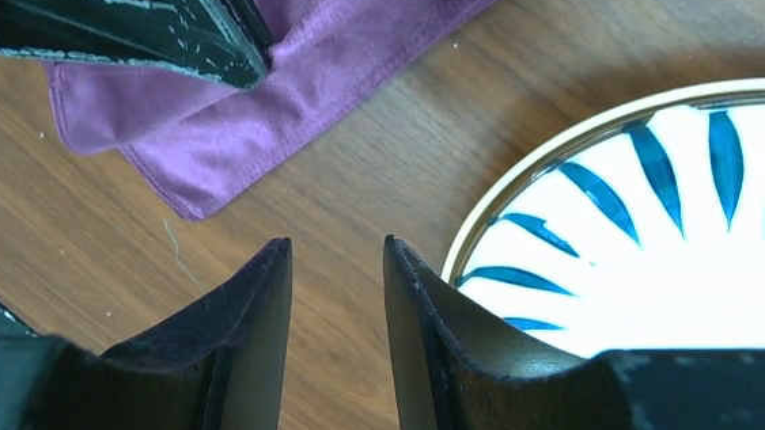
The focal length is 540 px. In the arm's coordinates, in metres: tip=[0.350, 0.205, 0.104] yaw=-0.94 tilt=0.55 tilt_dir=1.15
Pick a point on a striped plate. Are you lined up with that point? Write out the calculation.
Striped plate: at (618, 239)
Where the gripper would land: (400, 143)
Gap right in the image ~ 0.087 m
Gap up in the image ~ -0.021 m
Image right, in the arm's axes = (cos(yaw), sin(yaw)) = (cos(-0.94), sin(-0.94)) = (0.590, -0.808)
Image up, in the arm's axes = (-sin(yaw), cos(yaw)) = (0.808, 0.590)
Move = gap right * image right + gap up * image up = 0.087 * (0.590, -0.808) + (-0.021) * (0.808, 0.590) = (0.034, -0.083) m
Goal = tip + move = (0.350, 0.205) + (0.034, -0.083) = (0.384, 0.122) m
Distance to move = sqrt(0.034**2 + (-0.083)**2) = 0.090 m
Lined up (within 0.02 m)? 0.090 >= 0.02, so no
